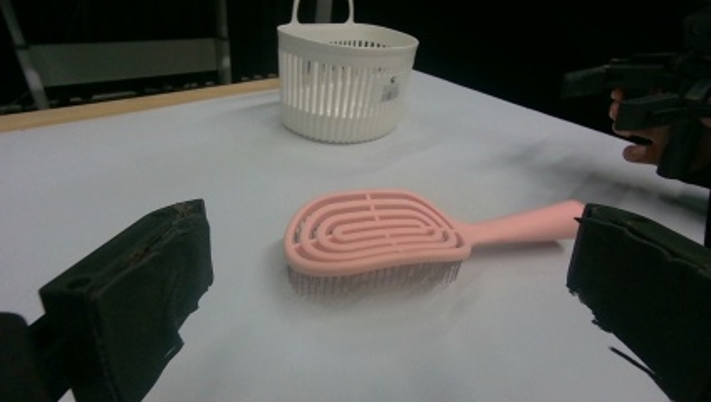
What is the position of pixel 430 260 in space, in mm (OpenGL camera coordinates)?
(42, -33, -201)

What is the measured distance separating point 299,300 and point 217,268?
0.055m

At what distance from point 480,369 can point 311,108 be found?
0.916ft

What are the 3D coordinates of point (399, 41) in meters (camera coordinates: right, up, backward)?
(0.055, 0.189, -0.429)

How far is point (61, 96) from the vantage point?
1441 mm

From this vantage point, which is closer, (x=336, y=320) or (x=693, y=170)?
(x=336, y=320)

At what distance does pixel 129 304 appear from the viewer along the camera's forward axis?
56mm

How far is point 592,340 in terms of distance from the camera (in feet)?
0.700

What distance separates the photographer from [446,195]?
0.332 meters

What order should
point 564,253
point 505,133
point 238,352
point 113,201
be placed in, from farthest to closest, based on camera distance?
1. point 505,133
2. point 564,253
3. point 113,201
4. point 238,352

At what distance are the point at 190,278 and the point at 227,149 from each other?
0.294 m

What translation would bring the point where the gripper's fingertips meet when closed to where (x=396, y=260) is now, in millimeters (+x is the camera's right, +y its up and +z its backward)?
(12, -25, -80)

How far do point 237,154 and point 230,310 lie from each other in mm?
183

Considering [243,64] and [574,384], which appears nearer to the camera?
[574,384]

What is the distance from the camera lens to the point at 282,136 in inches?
15.31

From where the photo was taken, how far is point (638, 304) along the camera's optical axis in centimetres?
7.2

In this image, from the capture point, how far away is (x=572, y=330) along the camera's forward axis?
0.218m

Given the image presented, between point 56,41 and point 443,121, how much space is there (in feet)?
5.261

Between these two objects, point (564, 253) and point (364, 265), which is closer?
point (364, 265)

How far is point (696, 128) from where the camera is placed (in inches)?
12.26

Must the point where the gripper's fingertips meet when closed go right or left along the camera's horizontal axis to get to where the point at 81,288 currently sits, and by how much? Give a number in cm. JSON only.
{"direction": "left", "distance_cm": 4.9}

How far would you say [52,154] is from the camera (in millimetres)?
299

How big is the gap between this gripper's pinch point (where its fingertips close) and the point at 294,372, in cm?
10.4

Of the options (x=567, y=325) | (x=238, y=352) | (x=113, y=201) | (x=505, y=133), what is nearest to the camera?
(x=238, y=352)

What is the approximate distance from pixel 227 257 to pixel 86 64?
5.455ft

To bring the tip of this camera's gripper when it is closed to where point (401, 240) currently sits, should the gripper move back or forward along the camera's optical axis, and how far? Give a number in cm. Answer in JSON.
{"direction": "forward", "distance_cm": 9.9}

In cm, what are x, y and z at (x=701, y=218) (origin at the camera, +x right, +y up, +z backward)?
(35.1, -1.8, -36.3)
